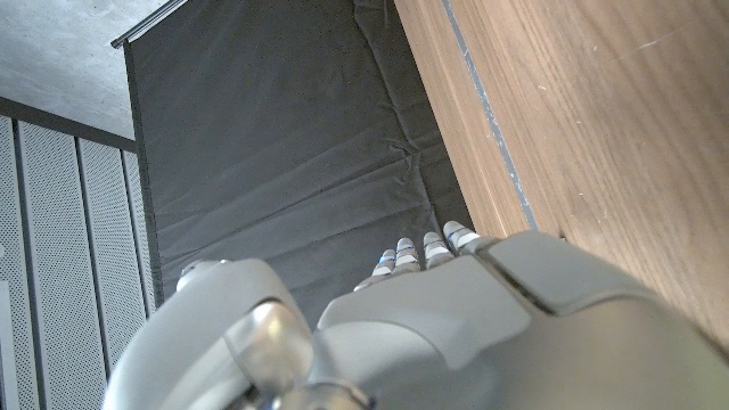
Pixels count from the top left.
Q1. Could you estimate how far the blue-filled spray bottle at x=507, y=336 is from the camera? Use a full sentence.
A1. This image doesn't seem to have a blue-filled spray bottle in it.

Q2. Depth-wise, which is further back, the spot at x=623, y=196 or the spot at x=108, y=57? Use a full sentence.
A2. Given the spot at x=623, y=196 and the spot at x=108, y=57, the farther one from the lens is the spot at x=108, y=57.

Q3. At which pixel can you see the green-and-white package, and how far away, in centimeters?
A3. I don't see any green-and-white package in this image.

